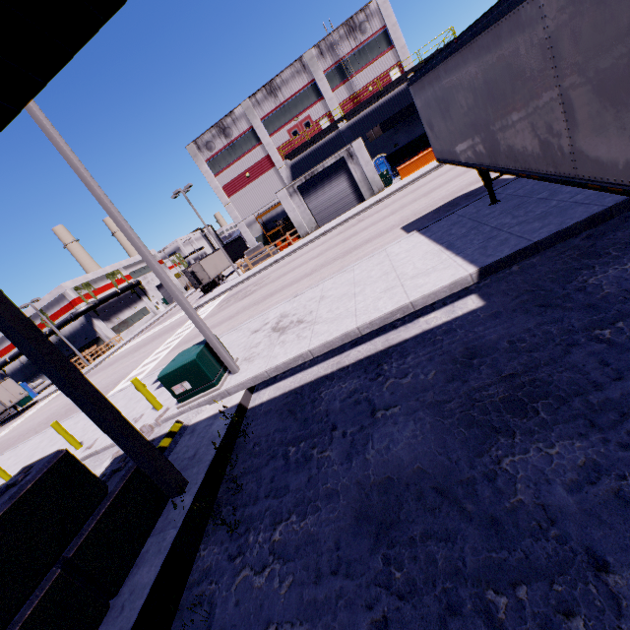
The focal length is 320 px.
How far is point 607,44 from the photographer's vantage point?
3.41m

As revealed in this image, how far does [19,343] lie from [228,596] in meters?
4.48

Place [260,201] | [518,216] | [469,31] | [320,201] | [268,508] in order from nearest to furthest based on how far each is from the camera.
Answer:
[268,508], [469,31], [518,216], [320,201], [260,201]

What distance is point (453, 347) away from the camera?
5.52 metres

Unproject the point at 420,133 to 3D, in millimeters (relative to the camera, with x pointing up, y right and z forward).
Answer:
(19423, 11317, 33688)

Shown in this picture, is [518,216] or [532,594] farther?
[518,216]

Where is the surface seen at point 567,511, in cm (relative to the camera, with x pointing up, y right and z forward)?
(-183, 236, 294)

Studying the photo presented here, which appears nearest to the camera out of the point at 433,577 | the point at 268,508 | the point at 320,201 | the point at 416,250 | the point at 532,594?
the point at 532,594

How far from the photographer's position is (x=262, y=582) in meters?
3.96

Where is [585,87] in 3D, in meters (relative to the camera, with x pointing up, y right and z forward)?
(2.85, 3.38, 3.94)

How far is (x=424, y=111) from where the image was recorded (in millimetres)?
10188

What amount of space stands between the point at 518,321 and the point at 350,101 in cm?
3591

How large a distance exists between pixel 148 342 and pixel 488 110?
101ft

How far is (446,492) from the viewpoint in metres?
3.65

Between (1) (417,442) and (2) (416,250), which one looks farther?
(2) (416,250)

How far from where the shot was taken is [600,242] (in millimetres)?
5684

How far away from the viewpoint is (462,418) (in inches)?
170

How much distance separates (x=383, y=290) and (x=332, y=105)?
33.2 meters

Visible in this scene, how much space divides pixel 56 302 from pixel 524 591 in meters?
58.1

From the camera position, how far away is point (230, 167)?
36.9m

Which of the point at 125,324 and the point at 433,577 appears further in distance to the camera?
the point at 125,324

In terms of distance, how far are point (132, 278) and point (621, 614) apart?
64820mm

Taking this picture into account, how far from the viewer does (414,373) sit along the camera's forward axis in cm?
552
